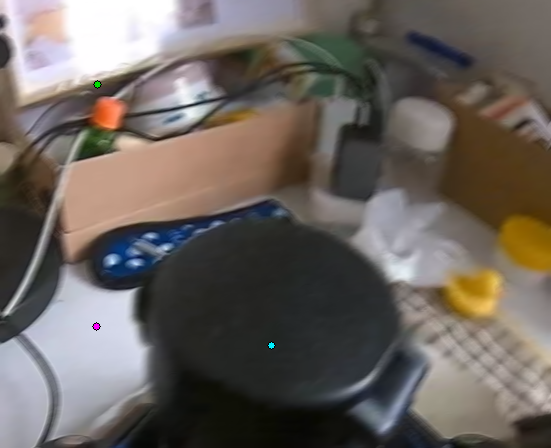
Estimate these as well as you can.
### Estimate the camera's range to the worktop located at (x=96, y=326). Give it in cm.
I'd say 37.7cm.

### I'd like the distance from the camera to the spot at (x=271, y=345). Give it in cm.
The spot at (x=271, y=345) sits about 9.3cm away.

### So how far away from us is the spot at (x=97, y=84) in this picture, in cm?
About 48.4cm from the camera.

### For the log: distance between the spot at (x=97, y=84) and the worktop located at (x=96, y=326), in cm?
It's about 24.4cm.

